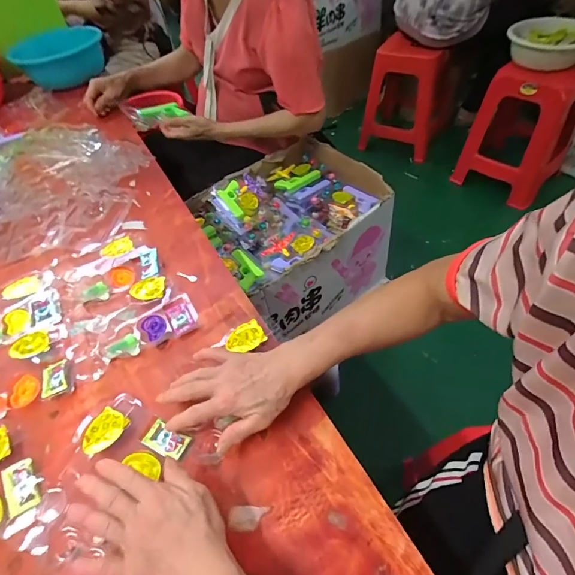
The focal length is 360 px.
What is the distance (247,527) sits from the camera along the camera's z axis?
1.221 feet

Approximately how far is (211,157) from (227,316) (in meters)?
0.833

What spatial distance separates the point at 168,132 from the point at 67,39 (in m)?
0.570

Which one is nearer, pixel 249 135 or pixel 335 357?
pixel 335 357

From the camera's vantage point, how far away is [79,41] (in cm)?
113.7

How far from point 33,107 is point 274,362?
1.135 metres

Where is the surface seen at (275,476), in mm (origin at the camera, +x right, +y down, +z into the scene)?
(-13, 207, 398)

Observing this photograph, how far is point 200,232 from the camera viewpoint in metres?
0.650

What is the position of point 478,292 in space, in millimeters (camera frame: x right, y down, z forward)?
(179, 5, 340)

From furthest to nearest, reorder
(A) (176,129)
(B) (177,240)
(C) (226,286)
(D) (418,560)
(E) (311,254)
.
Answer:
(A) (176,129) > (E) (311,254) > (B) (177,240) > (C) (226,286) > (D) (418,560)

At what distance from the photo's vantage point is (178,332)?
521 mm

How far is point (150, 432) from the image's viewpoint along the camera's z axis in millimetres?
436

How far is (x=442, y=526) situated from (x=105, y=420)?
431 mm

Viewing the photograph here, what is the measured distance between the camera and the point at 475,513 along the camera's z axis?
0.436 m

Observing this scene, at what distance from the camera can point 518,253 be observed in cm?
30.0

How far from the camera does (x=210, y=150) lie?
3.859ft

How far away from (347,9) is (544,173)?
1.248m

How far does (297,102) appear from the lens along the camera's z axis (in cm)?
106.3

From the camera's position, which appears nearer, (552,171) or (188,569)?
(188,569)

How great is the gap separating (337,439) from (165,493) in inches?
7.38

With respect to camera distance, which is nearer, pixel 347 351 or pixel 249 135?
pixel 347 351

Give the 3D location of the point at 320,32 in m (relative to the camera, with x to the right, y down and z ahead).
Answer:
(0.171, -1.313, 1.868)

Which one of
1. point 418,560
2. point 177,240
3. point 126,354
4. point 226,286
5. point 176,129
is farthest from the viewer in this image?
point 176,129
